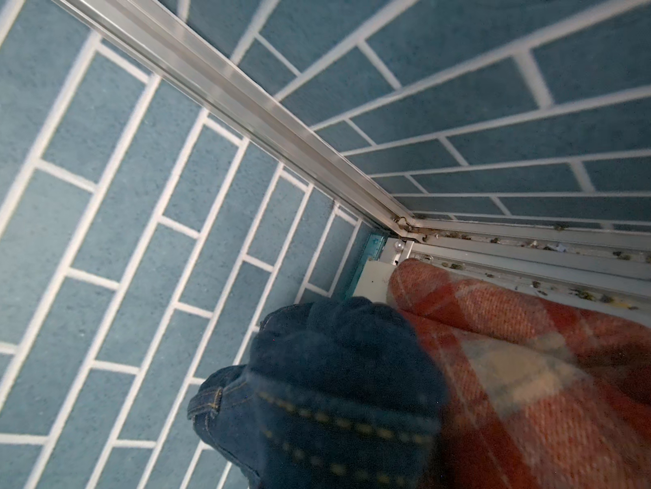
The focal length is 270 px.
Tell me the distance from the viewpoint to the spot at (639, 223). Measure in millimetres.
The depth is 197 millimetres.
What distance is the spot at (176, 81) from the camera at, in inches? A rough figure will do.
Roughly 9 inches from the viewpoint.
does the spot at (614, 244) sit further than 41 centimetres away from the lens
nope
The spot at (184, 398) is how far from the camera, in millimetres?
Maybe 267 millimetres.
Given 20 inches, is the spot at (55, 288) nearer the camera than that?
yep
